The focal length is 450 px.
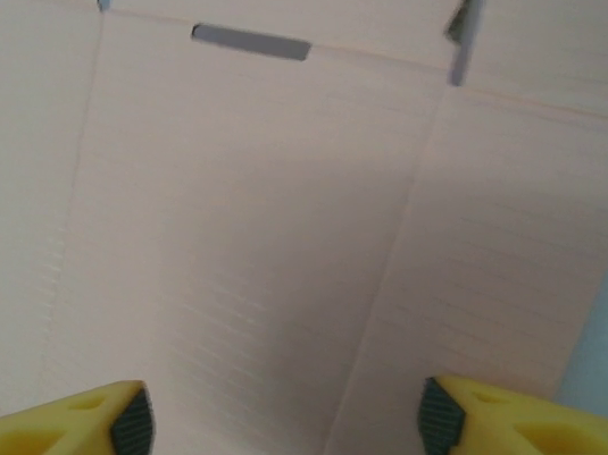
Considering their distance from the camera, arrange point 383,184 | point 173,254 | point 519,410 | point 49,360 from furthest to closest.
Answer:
point 49,360 > point 173,254 > point 383,184 > point 519,410

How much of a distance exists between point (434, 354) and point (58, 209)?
113 millimetres

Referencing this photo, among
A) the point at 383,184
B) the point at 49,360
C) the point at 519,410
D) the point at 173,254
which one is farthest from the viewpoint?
the point at 49,360

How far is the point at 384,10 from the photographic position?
9.3 cm

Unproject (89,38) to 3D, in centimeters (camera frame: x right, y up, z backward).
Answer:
(-6.0, 5.3, -12.0)

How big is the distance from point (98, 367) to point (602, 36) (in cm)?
14.8

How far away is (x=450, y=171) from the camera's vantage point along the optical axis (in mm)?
91

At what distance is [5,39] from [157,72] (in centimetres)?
5.9

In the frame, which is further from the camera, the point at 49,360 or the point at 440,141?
the point at 49,360

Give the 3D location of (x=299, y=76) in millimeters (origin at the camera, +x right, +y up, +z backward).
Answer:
(-1, 34, -101)

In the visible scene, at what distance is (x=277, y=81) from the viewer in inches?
4.03

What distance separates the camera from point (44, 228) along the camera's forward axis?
13.4 cm

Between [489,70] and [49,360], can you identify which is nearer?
[489,70]

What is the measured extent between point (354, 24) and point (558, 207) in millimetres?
55

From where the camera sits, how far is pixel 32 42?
0.419 feet

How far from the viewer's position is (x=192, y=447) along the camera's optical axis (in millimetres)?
122

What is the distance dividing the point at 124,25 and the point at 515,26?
9.4cm

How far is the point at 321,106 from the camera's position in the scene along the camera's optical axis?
9.9 cm

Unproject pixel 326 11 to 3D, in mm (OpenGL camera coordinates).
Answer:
(5, 47, -97)

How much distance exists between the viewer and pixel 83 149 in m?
0.125

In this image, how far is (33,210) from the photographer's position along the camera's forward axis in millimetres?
135

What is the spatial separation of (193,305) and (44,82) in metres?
0.080

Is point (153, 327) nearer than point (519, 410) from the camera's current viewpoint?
No
